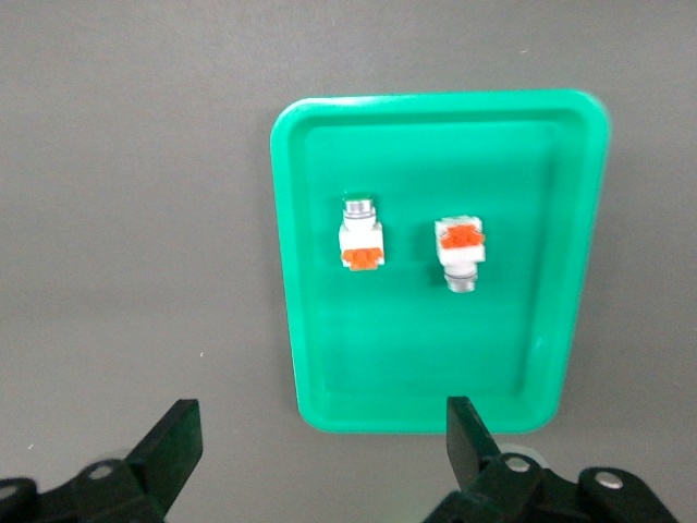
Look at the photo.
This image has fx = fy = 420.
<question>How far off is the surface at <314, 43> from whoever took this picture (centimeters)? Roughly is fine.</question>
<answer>34</answer>
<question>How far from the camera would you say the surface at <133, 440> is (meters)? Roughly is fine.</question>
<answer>0.51</answer>
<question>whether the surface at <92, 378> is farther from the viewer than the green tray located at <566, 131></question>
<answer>yes</answer>
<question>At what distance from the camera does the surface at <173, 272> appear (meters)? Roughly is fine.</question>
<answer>0.42</answer>
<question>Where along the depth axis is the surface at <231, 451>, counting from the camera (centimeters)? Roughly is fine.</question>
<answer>51</answer>
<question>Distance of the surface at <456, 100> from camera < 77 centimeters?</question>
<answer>yes</answer>
